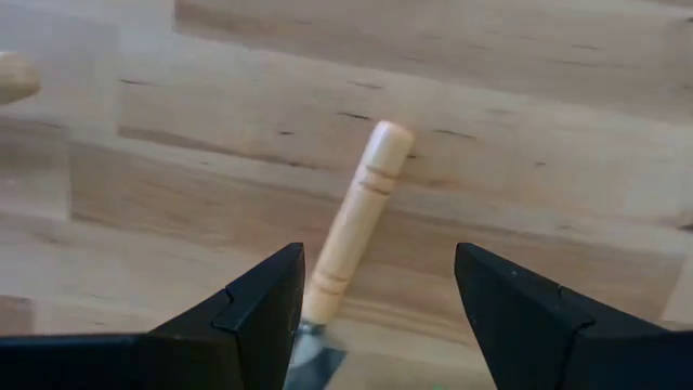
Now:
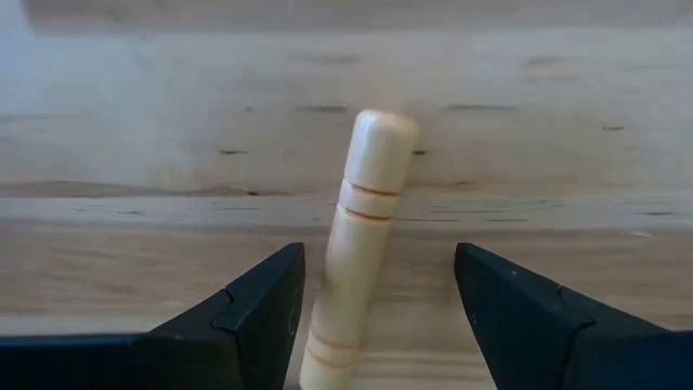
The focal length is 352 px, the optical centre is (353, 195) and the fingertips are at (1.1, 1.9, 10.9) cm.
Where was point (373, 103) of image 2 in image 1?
[388, 117]
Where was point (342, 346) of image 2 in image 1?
[339, 279]
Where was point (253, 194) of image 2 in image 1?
[293, 165]
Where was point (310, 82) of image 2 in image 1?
[350, 97]
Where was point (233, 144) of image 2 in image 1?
[289, 129]
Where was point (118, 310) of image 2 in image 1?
[170, 234]
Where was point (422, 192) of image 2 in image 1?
[410, 184]
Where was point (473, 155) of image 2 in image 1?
[447, 164]
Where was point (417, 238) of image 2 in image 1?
[401, 216]
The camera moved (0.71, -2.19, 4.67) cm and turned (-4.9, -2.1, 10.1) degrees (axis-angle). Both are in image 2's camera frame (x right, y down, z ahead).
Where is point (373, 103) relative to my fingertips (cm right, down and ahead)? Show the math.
In image 1: (388, 117)
Lens distortion: small
Without the rotation = (388, 117) rotated by (4.9, 2.1, -10.1) degrees = (385, 78)
Shift in y = 78 − 103 = -25 px
Pixels from centre = 78 − 195 = -117 px
Depth = (focal length × move down − pixels from centre × move ahead) ÷ shift = (352 × (-2.19) − (-117) × 4.67) ÷ (-25) = (-770.88 − (-546.39)) ÷ (-25) = -224.49 ÷ (-25) = 9.0 cm
Right of the camera = (x − centre x) × depth ÷ focal length = (373 − 353) × 9.0 ÷ 352 = 0.5 cm
Down from the camera = (y − centre y) × depth ÷ focal length = (103 − 195) × 9.0 ÷ 352 = -2.4 cm
From the fingertips = (right, down, depth) − fingertips = (0.5, -2.4, 9.0) − (1.1, 1.9, 10.9) = (-0.6, -4.3, -1.9) cm
Would the fingertips close on that exact spot? no
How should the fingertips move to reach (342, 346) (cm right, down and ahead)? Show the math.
In image 1: (339, 279)
Lens distortion: small
Without the rotation = (339, 279) rotated by (4.9, 2.1, -10.1) degrees = (364, 248)
Shift in y = 248 − 346 = -98 px
Pixels from centre = 248 − 195 = 53 px
Depth = (focal length × move down − pixels from centre × move ahead) ÷ shift = (352 × (-2.19) − 53 × 4.67) ÷ (-98) = (-770.88 − 247.51) ÷ (-98) = -1018.39 ÷ (-98) = 10.4 cm
Right of the camera = (x − centre x) × depth ÷ focal length = (342 − 353) × 10.4 ÷ 352 = -0.3 cm
Down from the camera = (y − centre y) × depth ÷ focal length = (346 − 195) × 10.4 ÷ 352 = 4.5 cm
From the fingertips = (right, down, depth) − fingertips = (-0.3, 4.5, 10.4) − (1.1, 1.9, 10.9) = (-1.4, 2.6, -0.5) cm
Would the fingertips close on that exact spot? no
